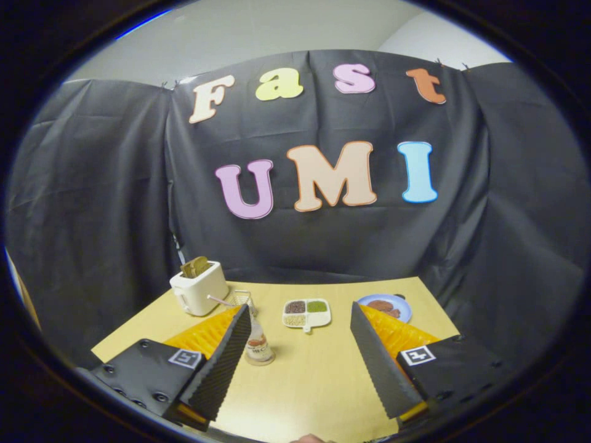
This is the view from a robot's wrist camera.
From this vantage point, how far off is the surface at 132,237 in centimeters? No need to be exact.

about 81cm

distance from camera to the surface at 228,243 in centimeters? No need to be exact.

about 102cm

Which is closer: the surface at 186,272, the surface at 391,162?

the surface at 186,272

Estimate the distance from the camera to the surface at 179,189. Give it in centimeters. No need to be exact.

about 99cm

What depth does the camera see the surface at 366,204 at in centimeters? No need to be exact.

about 81cm

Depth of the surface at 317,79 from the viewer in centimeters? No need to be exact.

about 69cm

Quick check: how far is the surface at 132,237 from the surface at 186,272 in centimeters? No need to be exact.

about 51cm

